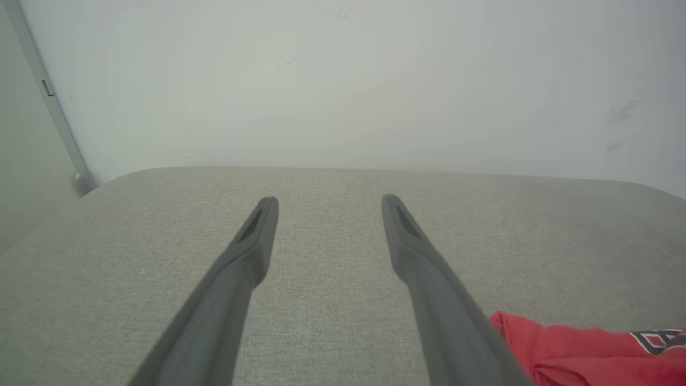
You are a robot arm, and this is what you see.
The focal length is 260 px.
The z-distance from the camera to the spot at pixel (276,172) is 45.2 centimetres.
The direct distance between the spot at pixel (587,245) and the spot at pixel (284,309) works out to 35.7 centimetres.
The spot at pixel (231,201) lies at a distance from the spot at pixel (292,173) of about 12.2 centimetres.
